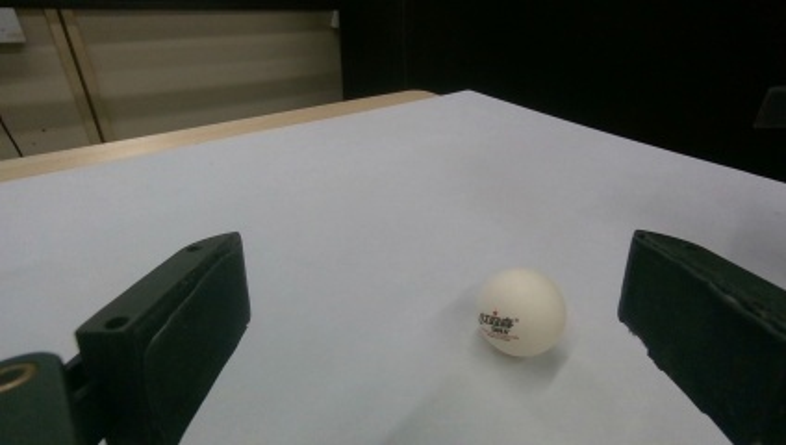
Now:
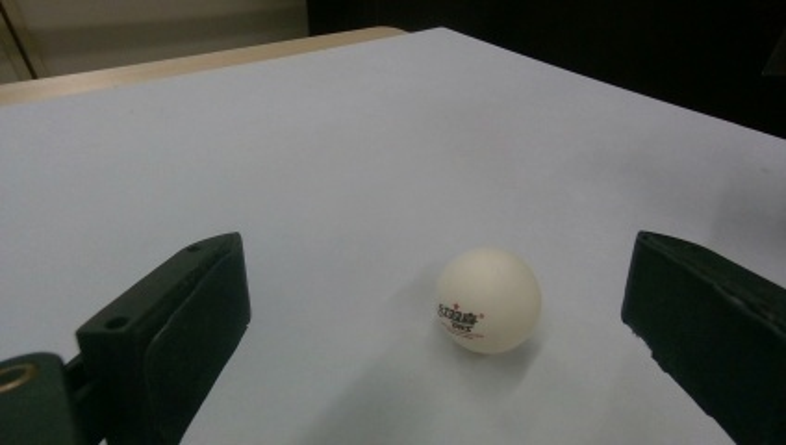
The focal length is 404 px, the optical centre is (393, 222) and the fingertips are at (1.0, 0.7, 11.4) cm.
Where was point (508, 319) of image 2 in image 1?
[539, 325]
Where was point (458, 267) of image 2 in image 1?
[495, 281]
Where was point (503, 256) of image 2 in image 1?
[534, 274]
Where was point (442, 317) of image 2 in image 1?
[483, 325]
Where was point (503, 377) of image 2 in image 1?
[536, 379]
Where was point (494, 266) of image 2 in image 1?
[526, 279]
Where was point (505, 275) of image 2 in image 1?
[536, 287]
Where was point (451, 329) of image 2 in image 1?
[491, 333]
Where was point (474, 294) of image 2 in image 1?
[509, 301]
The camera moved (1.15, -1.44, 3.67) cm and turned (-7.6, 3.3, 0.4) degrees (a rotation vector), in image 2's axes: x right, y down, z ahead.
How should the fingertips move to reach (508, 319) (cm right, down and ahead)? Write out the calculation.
Match in image 1: (539, 325)
Lens distortion: small
Corrected for the turn = (539, 325) rotated by (7.6, -3.3, -0.4) degrees = (511, 267)
Disparity in y = 267 - 319 = -52 px
Pixels from centre = 267 - 222 = 45 px
Depth = (focal length * move down - pixels from centre * move ahead) / disparity = (404 * (-1.44) - 45 * 3.67) / (-52) = (-581.76 - 165.15) / (-52) = -746.91 / (-52) = 14.4 cm
Right of the camera = (x - centre x) * depth / focal length = (508 - 393) * 14.4 / 404 = 4.1 cm
Down from the camera = (y - centre y) * depth / focal length = (319 - 222) * 14.4 / 404 = 3.5 cm
From the fingertips = (right, down, depth) - fingertips = (4.1, 3.5, 14.4) - (1.0, 0.7, 11.4) = (3.1, 2.8, 3.0) cm
Between the fingers? no
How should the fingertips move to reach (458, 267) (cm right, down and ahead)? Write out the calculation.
Match in image 1: (495, 281)
Lens distortion: small
Corrected for the turn = (495, 281) rotated by (7.6, -3.3, -0.4) degrees = (470, 226)
Disparity in y = 226 - 267 = -41 px
Pixels from centre = 226 - 222 = 4 px
Depth = (focal length * move down - pixels from centre * move ahead) / disparity = (404 * (-1.44) - 4 * 3.67) / (-41) = (-581.76 - 14.68) / (-41) = -596.44 / (-41) = 14.5 cm
Right of the camera = (x - centre x) * depth / focal length = (458 - 393) * 14.5 / 404 = 2.3 cm
Down from the camera = (y - centre y) * depth / focal length = (267 - 222) * 14.5 / 404 = 1.6 cm
From the fingertips = (right, down, depth) - fingertips = (2.3, 1.6, 14.5) - (1.0, 0.7, 11.4) = (1.3, 0.9, 3.1) cm
Between the fingers? no
